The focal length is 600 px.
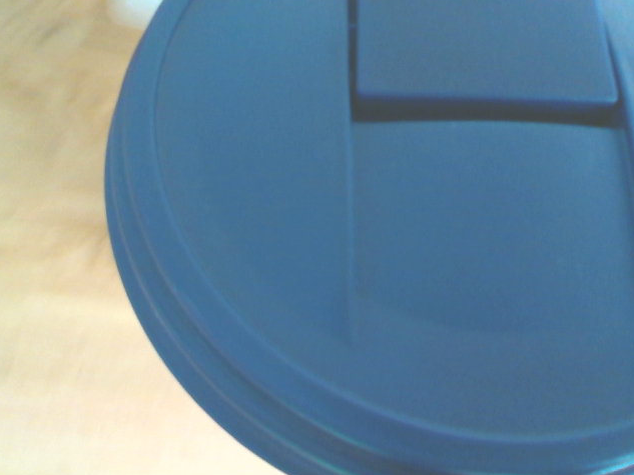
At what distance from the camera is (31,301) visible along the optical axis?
0.382m

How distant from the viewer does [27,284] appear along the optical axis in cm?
38.3

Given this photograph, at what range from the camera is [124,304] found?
15.60 inches

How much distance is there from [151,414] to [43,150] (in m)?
0.184

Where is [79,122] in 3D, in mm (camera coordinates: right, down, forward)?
(-156, -76, 401)

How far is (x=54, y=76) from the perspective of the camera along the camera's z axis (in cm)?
40.0

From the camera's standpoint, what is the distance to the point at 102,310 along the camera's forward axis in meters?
0.392

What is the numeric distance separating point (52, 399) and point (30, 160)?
0.151 meters

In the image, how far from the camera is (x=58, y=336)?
38.4 centimetres

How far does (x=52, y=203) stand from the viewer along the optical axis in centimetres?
39.2

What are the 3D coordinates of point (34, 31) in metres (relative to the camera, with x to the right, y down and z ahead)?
(-0.183, -0.134, 0.398)

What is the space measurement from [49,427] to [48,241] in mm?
115

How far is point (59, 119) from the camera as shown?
39.8 cm

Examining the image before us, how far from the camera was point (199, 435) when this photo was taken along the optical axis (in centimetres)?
39.8

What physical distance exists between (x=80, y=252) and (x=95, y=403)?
3.79 inches

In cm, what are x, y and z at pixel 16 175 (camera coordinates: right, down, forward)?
(-19.0, -3.9, 38.8)

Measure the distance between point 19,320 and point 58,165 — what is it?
101 mm
